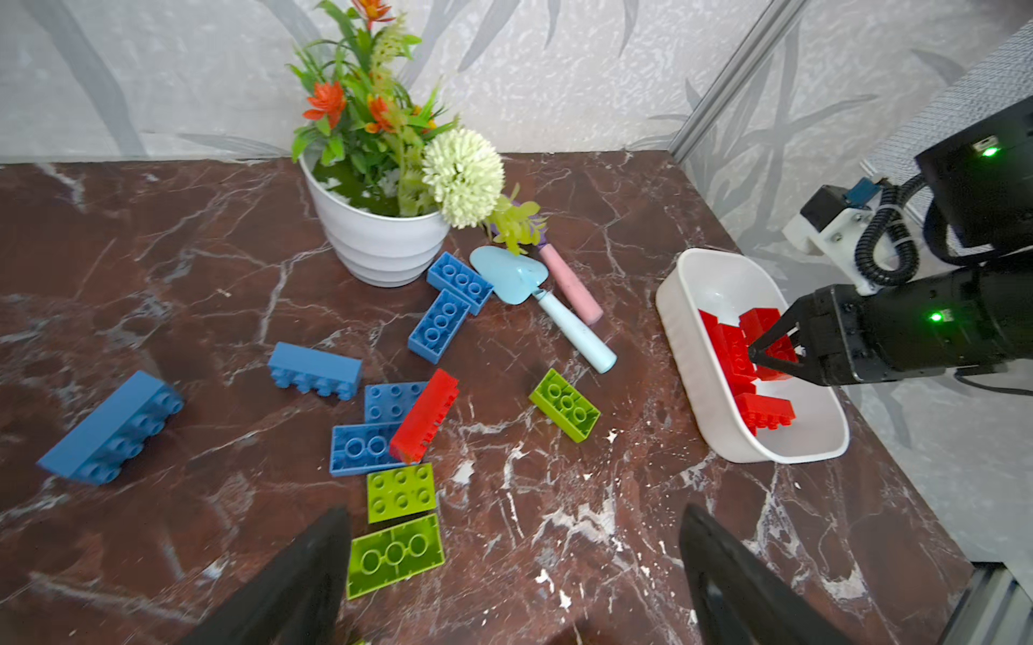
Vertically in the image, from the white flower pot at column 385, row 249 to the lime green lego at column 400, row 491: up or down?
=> down
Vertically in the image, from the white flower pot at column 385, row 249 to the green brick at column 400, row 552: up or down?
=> down
